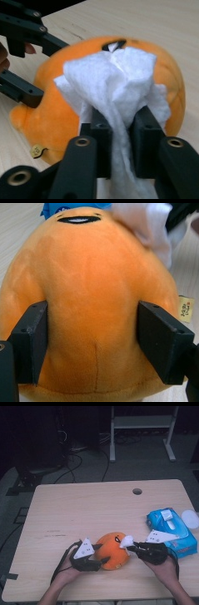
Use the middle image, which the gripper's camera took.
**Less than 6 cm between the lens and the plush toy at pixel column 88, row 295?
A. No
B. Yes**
A.

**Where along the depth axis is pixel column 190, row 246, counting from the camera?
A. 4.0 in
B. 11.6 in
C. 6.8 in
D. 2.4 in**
B.

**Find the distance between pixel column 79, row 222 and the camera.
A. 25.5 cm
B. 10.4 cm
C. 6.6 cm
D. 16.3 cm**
B.

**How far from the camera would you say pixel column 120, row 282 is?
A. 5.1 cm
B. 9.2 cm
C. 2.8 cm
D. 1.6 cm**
B.

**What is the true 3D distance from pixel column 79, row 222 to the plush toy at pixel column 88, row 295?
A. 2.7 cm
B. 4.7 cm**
B.

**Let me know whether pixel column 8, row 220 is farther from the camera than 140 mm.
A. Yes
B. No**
A.

